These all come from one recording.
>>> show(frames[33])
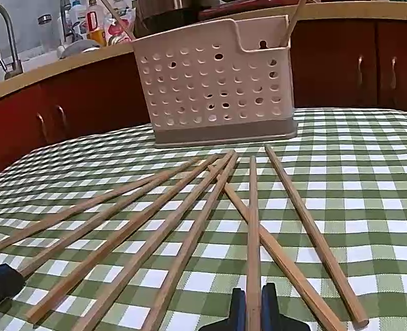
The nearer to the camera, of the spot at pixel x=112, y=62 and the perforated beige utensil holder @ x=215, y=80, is the perforated beige utensil holder @ x=215, y=80.
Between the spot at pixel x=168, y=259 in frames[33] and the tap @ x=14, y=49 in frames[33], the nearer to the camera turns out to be the spot at pixel x=168, y=259 in frames[33].
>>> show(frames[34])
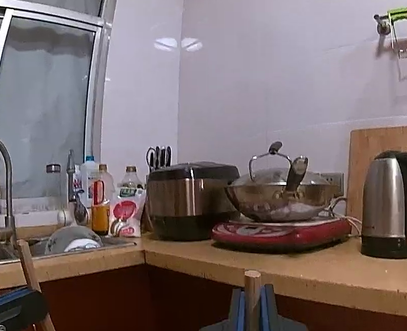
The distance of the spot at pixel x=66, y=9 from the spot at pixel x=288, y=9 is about 42.5 inches.
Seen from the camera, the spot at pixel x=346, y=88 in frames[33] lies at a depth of 24.6 inches.
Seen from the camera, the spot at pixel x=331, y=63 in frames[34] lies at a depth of 41.4 inches.
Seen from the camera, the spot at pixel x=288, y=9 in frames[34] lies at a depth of 47.6 inches.
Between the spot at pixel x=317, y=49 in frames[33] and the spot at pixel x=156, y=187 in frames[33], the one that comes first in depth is the spot at pixel x=156, y=187 in frames[33].
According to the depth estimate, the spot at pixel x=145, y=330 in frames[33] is 5.2 inches from the camera.
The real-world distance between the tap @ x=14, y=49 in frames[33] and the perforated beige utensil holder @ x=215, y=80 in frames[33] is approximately 43.8 inches.
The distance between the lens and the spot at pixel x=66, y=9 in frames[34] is 53.6 inches.
